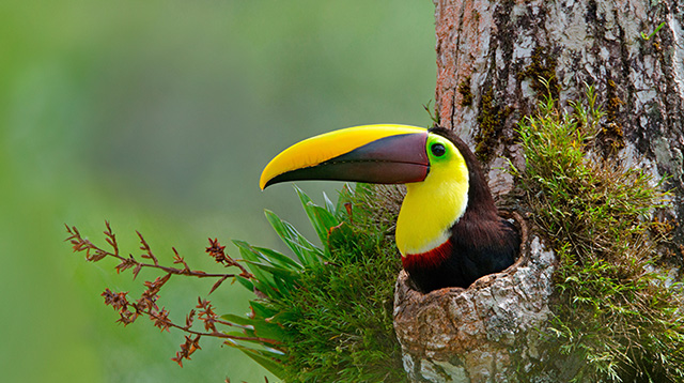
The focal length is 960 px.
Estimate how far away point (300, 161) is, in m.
0.907
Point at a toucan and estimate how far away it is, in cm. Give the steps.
Pixel: (429, 205)
Edge pixels: (313, 137), (514, 257)
Apparent span = sqrt((514 - 313)^2 + (257 - 137)^2) = 234 px
Actual span: about 22.0 cm
Distance from the camera = focal length * actual span / apparent span = 960 * 22.0 / 234 = 90.3 cm
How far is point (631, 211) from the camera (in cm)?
90.7
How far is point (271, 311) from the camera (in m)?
1.055
